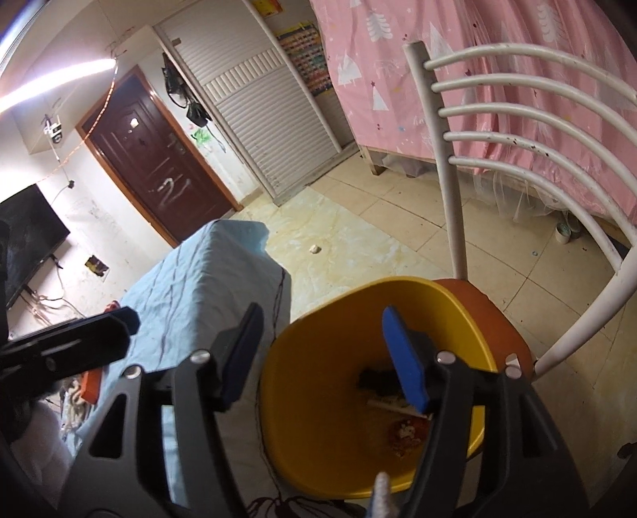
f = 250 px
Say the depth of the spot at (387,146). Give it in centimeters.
The depth is 129.4 cm.
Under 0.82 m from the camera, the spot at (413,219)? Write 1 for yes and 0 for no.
0
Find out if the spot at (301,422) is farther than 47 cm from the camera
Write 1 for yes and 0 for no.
0
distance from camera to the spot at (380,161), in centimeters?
Around 162.9 cm.
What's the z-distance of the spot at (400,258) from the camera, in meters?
Around 1.098 m.
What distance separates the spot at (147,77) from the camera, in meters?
Around 1.453 m.
